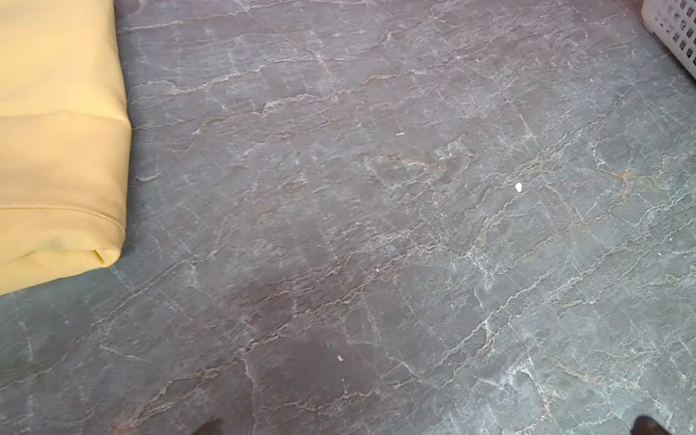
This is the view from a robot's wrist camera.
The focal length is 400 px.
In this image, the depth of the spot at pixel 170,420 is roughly 0.225 m.
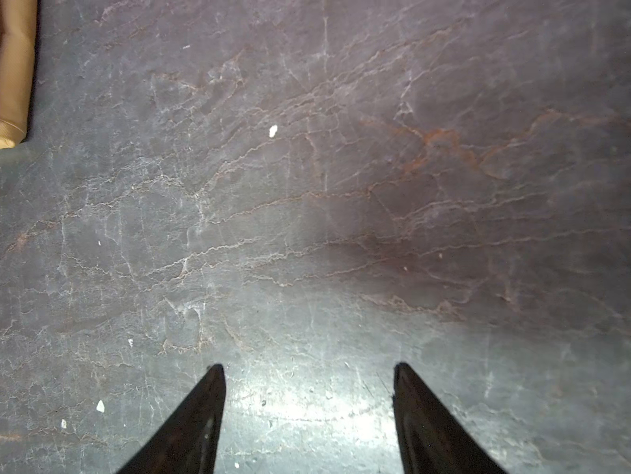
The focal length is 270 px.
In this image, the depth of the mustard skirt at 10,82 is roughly 0.224 m.
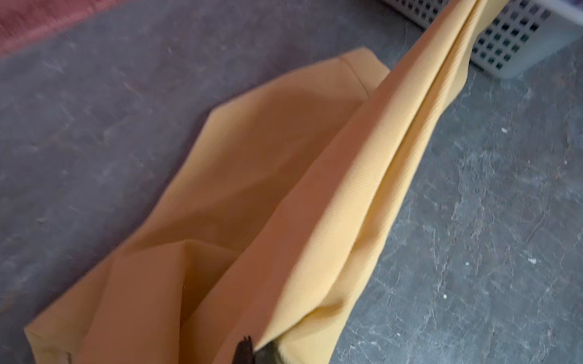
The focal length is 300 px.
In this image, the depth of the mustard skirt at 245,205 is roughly 0.268 m.
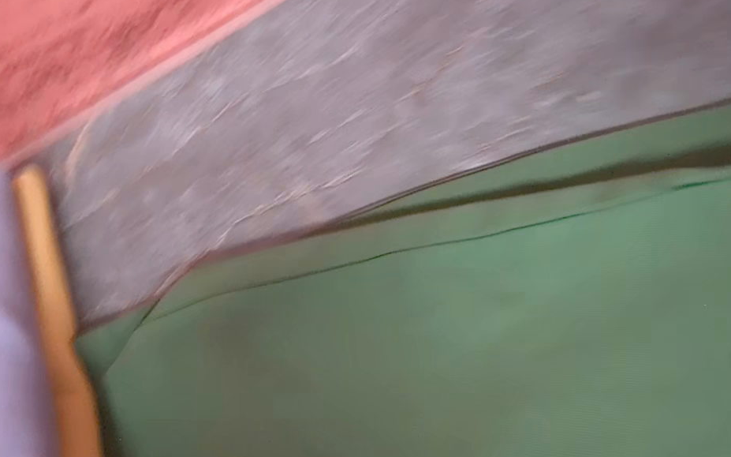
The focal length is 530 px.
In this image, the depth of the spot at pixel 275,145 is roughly 0.295 m.
